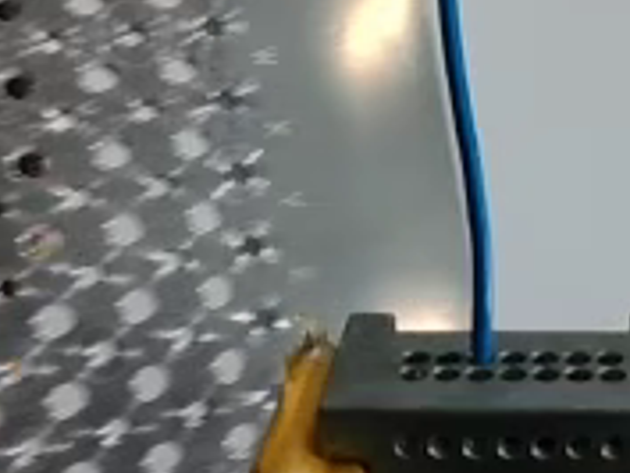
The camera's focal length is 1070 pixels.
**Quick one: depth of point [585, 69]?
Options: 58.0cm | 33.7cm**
33.7cm

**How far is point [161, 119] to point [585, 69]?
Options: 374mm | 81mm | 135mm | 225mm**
135mm

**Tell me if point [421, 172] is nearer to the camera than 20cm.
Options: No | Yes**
No

